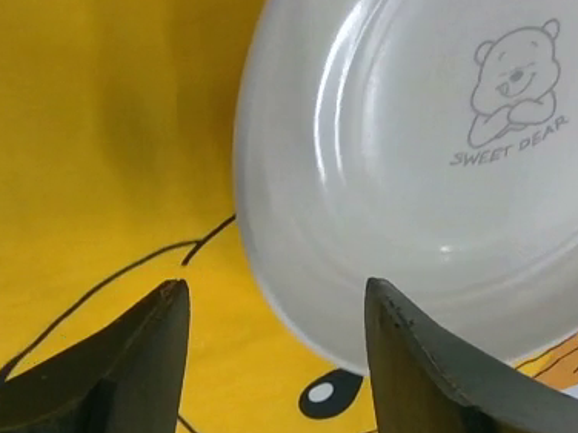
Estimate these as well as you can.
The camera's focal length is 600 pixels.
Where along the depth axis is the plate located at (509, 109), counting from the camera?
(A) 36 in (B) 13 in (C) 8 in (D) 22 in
(C) 8 in
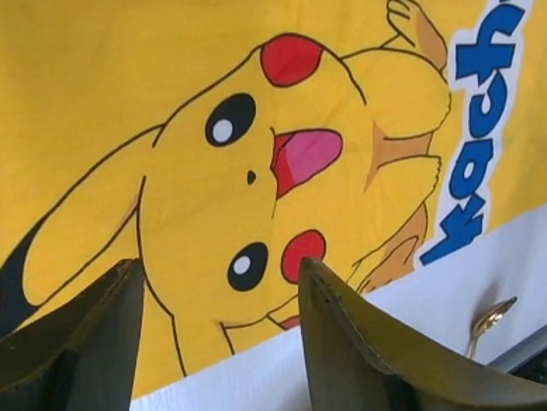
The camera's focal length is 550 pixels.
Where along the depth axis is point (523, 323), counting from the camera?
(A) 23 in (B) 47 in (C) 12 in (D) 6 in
(A) 23 in
